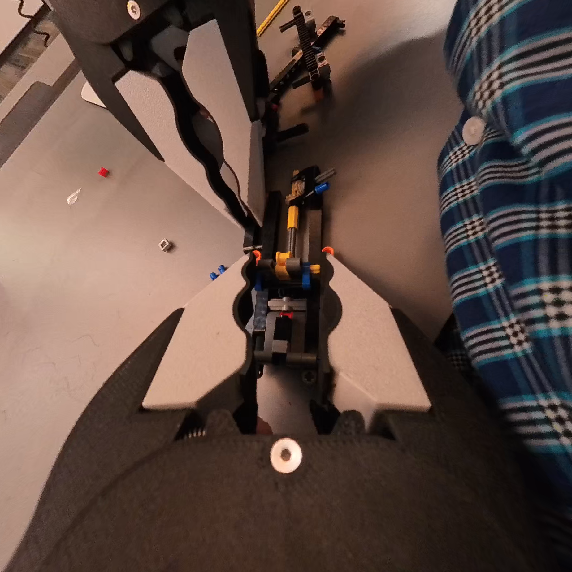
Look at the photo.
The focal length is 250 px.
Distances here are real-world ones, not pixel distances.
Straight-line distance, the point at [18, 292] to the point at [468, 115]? Approx. 391 mm
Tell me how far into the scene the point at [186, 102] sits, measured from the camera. Approx. 143 mm
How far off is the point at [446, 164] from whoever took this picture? Approx. 112 mm
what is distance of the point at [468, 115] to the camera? Approx. 101 mm
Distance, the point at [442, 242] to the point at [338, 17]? Approx. 239 mm
